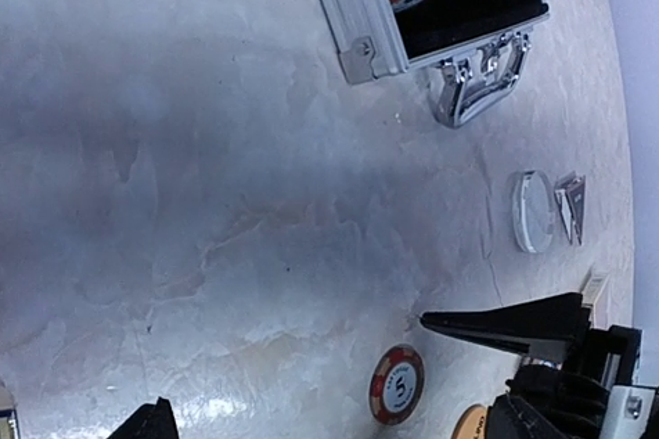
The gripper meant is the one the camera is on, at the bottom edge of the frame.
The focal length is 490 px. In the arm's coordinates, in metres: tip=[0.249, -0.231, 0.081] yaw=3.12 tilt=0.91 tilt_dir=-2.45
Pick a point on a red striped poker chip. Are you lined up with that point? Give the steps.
Red striped poker chip: pixel (399, 378)
Going straight down, the gripper lands at: (170, 359)
Gap right in the image ~ 0.117 m
Gap up in the image ~ -0.032 m
Image right, in the arm's axes = (cos(yaw), sin(yaw)) = (cos(3.12), sin(3.12)) = (-1.000, 0.022)
Image up, in the arm's axes = (-sin(yaw), cos(yaw)) = (-0.022, -1.000)
Move = gap right * image right + gap up * image up = 0.117 * (-1.000, 0.022) + (-0.032) * (-0.022, -1.000) = (-0.116, 0.035) m
New position = tip + move = (0.249, -0.231) + (-0.116, 0.035) = (0.133, -0.196) m
Distance to move = sqrt((-0.116)**2 + 0.035**2) = 0.121 m
Lined up (within 0.02 m)? 0.121 >= 0.02, so no
